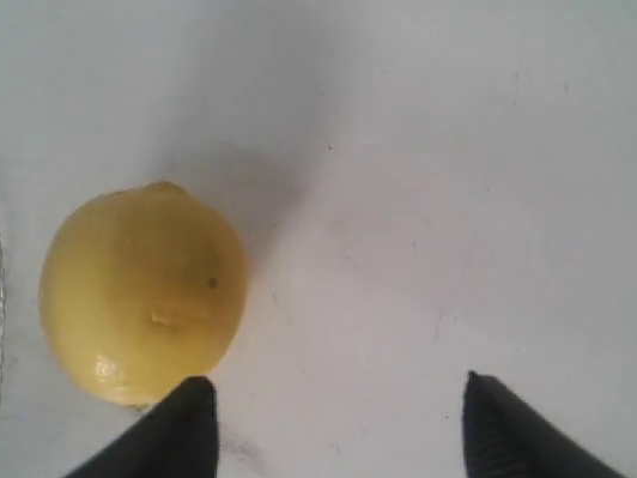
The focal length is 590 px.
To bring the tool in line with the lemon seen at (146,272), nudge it left.
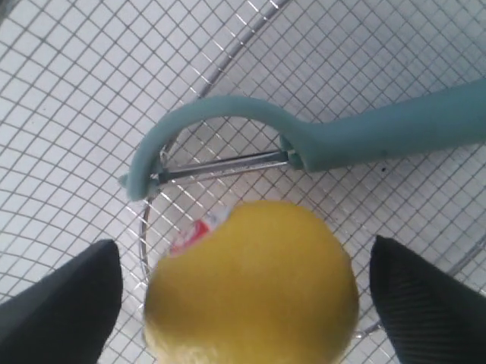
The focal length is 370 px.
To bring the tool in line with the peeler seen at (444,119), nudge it right.
